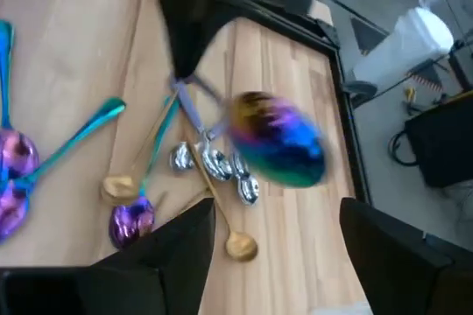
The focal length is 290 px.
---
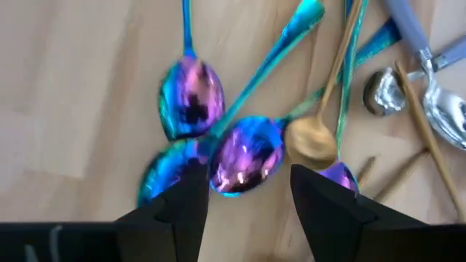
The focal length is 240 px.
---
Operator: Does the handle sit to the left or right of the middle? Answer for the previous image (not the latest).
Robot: Left.
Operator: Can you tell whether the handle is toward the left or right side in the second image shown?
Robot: Right.
